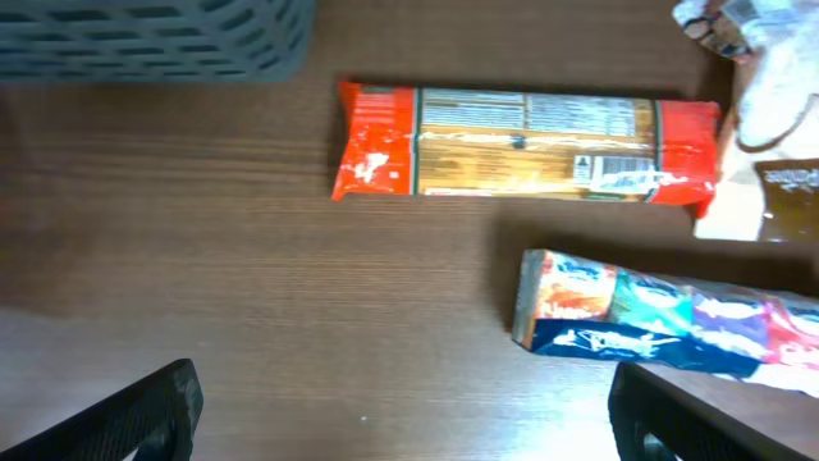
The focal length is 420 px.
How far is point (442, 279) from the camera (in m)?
0.339
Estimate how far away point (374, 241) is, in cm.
33.9
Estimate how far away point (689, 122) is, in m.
0.311
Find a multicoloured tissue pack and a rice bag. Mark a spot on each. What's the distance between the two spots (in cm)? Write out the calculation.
Multicoloured tissue pack: at (602, 311), depth ≈ 27.8 cm
Rice bag: at (442, 141), depth ≈ 30.8 cm
Offset in the image plane ≈ 16.0 cm
Depth offset = 30.8 − 27.8 = 3.0 cm
Distance = √(offset in the image plane² + depth offset²) = √(16.0² + 3.0²) = 16.3 cm
